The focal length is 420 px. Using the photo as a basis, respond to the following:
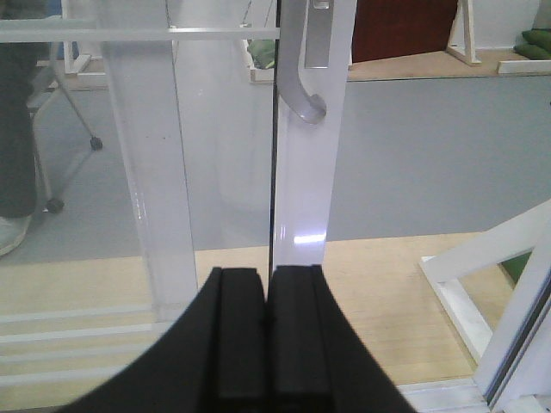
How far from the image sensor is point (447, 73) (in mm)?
2881

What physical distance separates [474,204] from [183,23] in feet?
5.009

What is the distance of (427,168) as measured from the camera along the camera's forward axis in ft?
6.197

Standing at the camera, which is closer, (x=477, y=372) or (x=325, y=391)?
(x=325, y=391)

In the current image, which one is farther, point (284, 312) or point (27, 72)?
point (27, 72)

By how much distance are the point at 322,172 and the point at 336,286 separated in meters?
0.790

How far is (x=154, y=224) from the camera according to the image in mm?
575

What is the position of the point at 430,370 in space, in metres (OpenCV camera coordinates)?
(0.395, 0.443, 1.032)

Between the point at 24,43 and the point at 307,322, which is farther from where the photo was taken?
the point at 24,43

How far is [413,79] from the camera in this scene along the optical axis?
2815 mm

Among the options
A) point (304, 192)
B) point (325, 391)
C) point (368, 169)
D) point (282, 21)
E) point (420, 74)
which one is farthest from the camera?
point (420, 74)

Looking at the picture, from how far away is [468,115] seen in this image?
7.716 feet

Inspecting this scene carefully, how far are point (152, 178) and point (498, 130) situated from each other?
2.143 metres

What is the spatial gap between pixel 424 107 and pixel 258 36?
2.210m

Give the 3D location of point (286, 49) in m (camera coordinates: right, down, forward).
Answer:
(0.021, -0.146, 0.451)

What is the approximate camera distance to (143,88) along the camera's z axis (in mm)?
472

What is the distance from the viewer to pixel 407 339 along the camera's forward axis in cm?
110.4

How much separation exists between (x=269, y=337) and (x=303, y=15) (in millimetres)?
406

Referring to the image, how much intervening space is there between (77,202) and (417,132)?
1935mm

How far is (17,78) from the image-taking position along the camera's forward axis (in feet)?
1.548

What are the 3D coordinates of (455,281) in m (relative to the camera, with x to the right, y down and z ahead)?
(0.543, 0.273, 1.229)

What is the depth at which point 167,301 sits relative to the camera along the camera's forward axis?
0.672 metres

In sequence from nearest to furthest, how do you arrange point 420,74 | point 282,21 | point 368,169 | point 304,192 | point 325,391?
point 325,391
point 282,21
point 304,192
point 368,169
point 420,74
